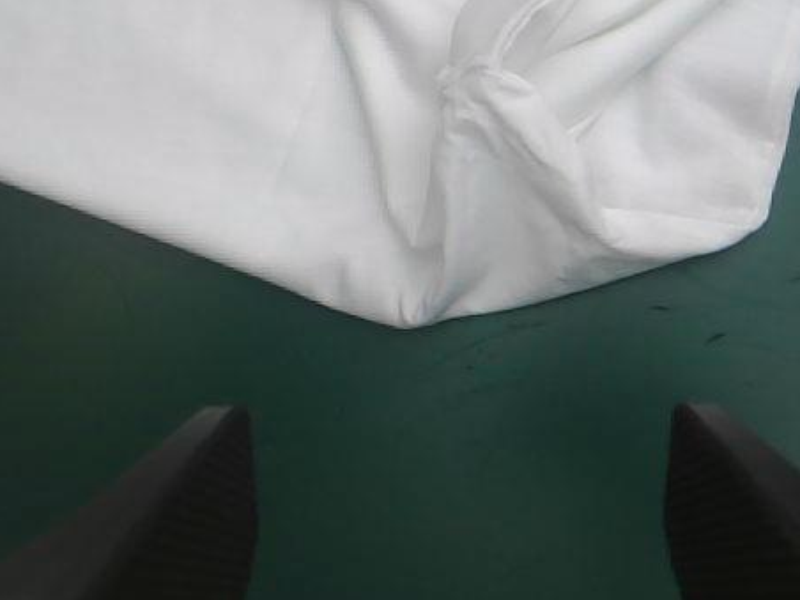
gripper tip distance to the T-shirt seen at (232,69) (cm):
23
